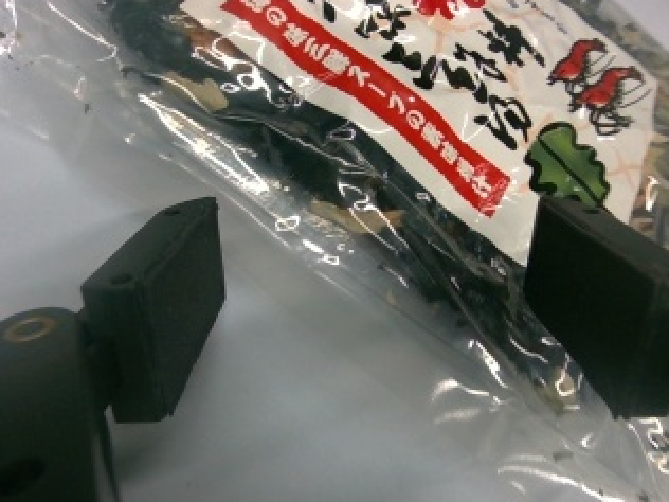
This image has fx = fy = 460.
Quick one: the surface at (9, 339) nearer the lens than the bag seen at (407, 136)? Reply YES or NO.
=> YES
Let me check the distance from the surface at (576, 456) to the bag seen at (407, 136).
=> Somewhere around 8.7 cm.
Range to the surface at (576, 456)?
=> It's about 10.9 cm away.
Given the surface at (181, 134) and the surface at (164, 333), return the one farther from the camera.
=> The surface at (181, 134).
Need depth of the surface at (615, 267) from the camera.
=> Roughly 7.4 cm from the viewpoint.
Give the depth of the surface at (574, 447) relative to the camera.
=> About 10.8 cm.
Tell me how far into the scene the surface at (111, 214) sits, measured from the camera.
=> 10.1 cm from the camera.
